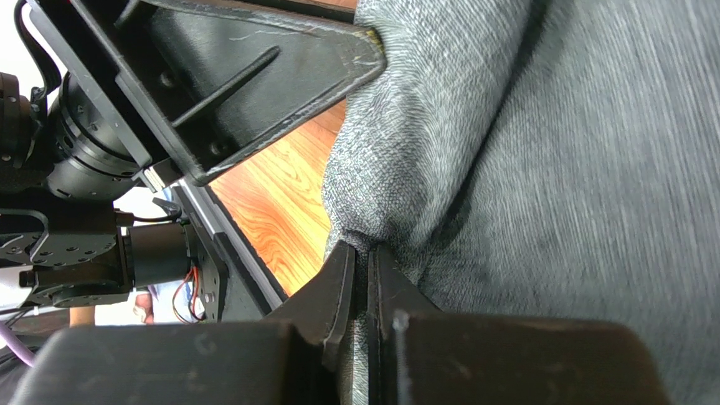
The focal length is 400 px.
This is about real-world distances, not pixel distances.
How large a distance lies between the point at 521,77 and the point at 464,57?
21 millimetres

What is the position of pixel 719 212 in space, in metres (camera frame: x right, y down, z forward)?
(0.083, 0.002, 0.091)

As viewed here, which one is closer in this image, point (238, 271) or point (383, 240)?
point (383, 240)

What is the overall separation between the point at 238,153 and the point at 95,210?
0.150 meters

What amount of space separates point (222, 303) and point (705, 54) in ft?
1.200

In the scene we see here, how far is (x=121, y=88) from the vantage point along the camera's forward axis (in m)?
0.146

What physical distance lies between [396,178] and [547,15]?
64 millimetres

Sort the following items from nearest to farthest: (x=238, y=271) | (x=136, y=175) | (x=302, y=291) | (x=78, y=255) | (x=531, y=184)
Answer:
(x=302, y=291) → (x=531, y=184) → (x=136, y=175) → (x=78, y=255) → (x=238, y=271)

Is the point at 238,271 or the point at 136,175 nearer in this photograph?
the point at 136,175

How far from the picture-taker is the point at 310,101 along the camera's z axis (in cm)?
13.6

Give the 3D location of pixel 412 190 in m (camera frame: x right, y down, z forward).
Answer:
(0.018, -0.004, 0.135)

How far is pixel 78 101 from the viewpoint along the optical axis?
173 mm

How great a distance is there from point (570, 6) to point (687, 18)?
2.7cm

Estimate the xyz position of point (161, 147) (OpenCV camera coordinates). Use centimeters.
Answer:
(-7.7, -2.1, 15.5)

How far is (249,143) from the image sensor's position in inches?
5.80

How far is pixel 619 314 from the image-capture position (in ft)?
0.371

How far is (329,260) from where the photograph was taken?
12.4 centimetres

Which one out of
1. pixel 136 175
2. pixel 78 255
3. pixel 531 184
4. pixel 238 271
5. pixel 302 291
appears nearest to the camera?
pixel 302 291

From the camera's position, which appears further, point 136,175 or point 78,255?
point 78,255

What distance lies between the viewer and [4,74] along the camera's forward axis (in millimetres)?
183

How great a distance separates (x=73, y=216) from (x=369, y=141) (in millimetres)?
198

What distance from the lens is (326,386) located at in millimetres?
53

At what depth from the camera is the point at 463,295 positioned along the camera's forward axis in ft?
0.487
